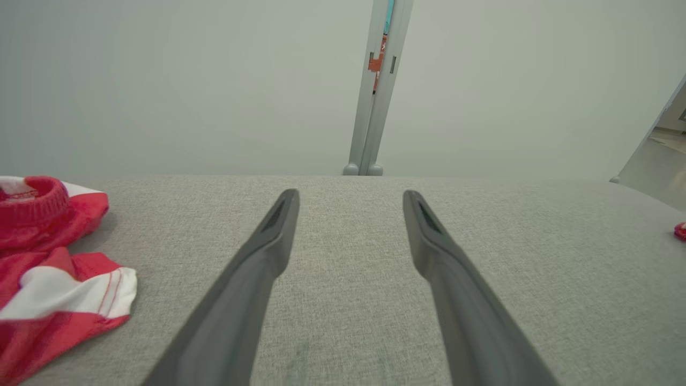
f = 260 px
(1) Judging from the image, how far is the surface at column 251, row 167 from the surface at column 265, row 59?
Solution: 9.5 inches
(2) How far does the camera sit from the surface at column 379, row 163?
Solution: 27.4 inches
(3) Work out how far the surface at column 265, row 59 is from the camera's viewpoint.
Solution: 20.2 inches
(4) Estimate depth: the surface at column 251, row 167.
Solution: 24.5 inches
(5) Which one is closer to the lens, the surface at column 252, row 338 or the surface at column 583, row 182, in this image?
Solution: the surface at column 252, row 338
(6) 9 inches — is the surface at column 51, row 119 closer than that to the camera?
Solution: no
